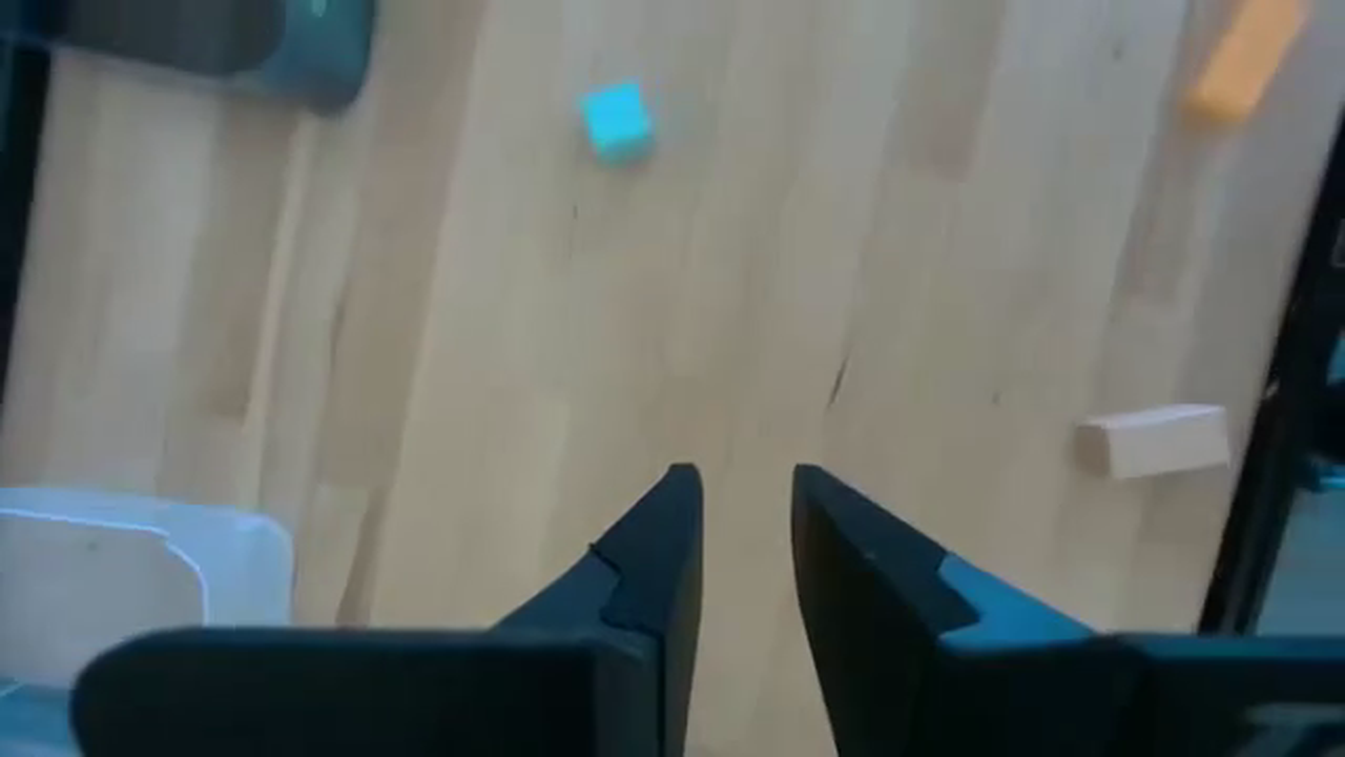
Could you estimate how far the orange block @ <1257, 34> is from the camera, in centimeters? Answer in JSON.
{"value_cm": 35.9}
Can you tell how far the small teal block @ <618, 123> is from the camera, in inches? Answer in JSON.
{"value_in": 13.9}
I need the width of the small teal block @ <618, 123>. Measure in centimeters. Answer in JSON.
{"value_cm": 3.2}
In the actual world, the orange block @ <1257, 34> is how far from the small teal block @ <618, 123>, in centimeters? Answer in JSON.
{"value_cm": 34.3}
